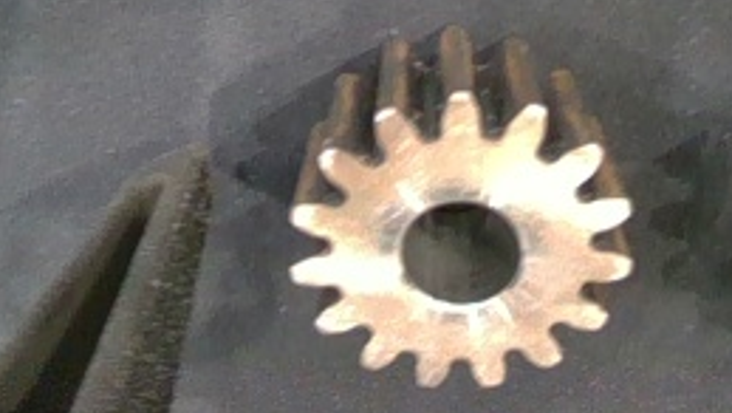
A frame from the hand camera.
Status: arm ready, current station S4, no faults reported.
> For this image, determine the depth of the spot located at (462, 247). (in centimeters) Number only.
12.1
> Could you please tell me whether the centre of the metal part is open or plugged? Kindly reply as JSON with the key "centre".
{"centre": "open"}
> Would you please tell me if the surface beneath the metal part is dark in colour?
Yes, it is dark grey.
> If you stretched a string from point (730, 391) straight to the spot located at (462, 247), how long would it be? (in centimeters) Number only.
6.2
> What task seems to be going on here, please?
Possibly handling or inspecting a gear
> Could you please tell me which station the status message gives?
Station S4
